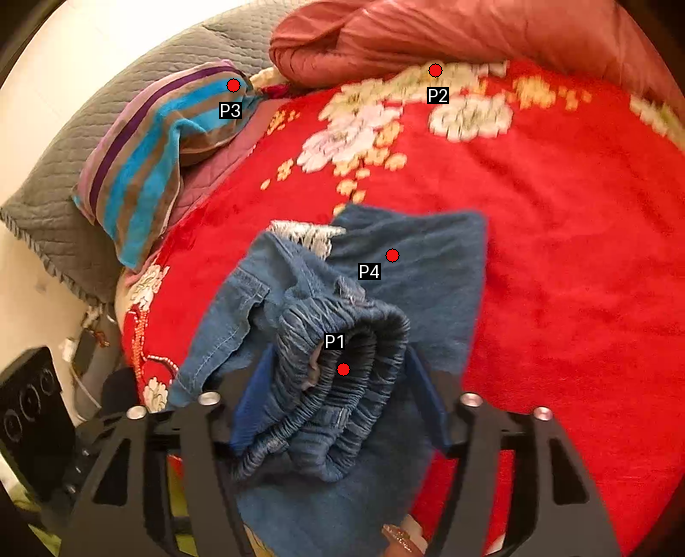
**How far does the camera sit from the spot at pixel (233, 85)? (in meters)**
0.525

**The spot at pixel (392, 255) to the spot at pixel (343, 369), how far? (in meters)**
0.081

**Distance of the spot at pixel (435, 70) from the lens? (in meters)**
0.322

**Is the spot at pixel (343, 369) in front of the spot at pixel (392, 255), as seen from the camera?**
Yes.

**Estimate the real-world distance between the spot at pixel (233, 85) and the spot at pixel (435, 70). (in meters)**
0.529

